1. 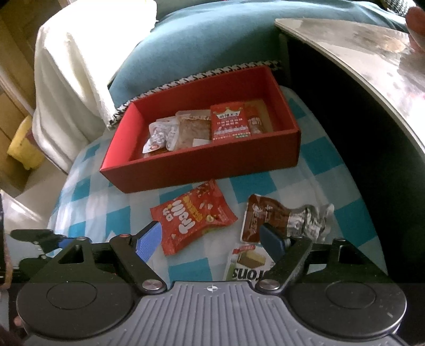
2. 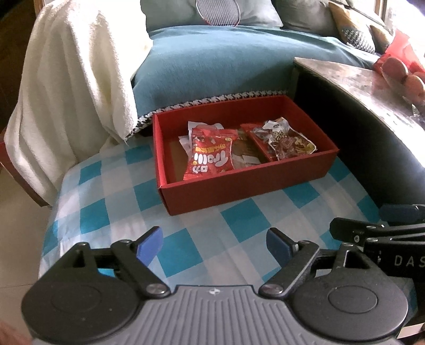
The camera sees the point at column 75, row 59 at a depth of 21 cm.
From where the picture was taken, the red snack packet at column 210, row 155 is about 30 cm away.
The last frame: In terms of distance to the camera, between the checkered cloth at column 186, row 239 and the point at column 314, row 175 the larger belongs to the point at column 314, row 175.
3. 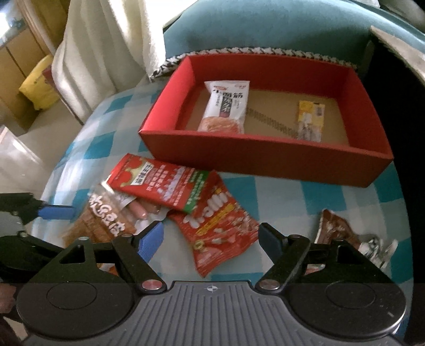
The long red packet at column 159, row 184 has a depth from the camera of 22 cm.
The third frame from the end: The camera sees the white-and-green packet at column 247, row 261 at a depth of 20 cm.
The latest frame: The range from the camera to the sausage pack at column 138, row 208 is 22 cm.
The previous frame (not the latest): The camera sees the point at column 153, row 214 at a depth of 29 cm.
